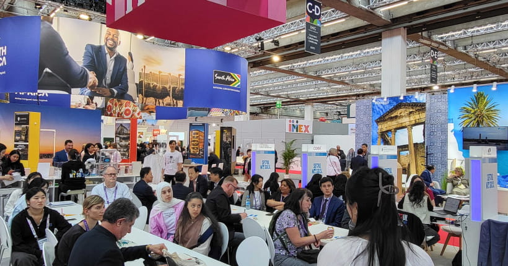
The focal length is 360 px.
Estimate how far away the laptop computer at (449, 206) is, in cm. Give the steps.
Edges: (435, 207), (459, 207)
Actual size ≈ 34.3 cm
Size in the image = 459 − 435 = 24 px
Distance = focal length × actual size ÷ size in the image = 360 × 34.3 ÷ 24 = 514.5 cm
